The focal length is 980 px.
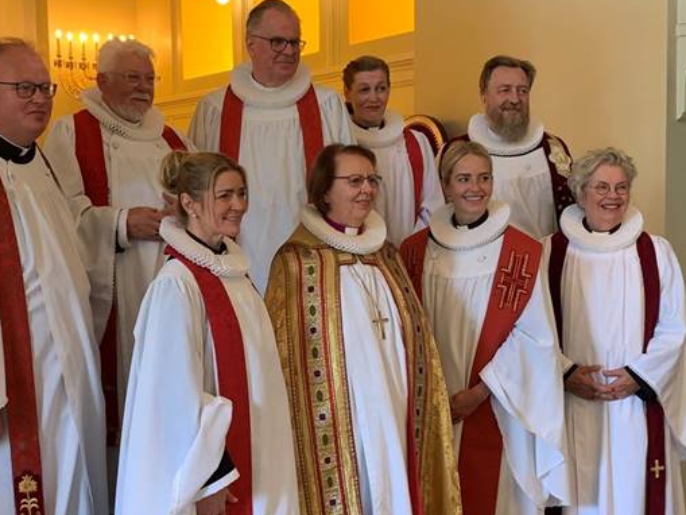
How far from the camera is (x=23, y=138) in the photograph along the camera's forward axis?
285 cm

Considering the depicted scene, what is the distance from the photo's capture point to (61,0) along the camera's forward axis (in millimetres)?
8279

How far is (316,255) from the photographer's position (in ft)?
9.63

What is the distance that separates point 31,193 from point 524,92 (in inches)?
71.9

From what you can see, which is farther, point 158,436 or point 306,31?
point 306,31

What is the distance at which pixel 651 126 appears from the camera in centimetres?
395

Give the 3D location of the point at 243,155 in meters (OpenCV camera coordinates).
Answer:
(-0.36, -0.37, 3.57)

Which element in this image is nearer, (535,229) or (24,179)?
(24,179)

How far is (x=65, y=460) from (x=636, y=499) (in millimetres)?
1878

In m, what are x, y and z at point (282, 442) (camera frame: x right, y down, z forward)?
(-0.17, 0.51, 2.69)

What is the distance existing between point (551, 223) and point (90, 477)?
6.38ft

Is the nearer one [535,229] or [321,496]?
[321,496]

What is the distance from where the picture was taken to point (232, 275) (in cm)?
266

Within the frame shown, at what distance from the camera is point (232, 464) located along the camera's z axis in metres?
2.52

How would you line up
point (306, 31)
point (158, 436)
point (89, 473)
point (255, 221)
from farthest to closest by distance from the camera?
point (306, 31) → point (255, 221) → point (89, 473) → point (158, 436)

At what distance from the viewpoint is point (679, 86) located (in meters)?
3.90

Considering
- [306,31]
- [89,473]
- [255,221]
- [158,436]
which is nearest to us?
[158,436]

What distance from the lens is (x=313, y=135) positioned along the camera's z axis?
3.55 metres

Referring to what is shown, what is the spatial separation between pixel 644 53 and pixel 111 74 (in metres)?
2.12

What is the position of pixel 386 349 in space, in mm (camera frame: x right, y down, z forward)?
(128, 274, 2917)

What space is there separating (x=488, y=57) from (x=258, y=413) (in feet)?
8.71

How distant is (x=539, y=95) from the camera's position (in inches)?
175

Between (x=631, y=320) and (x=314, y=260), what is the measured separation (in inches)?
46.0
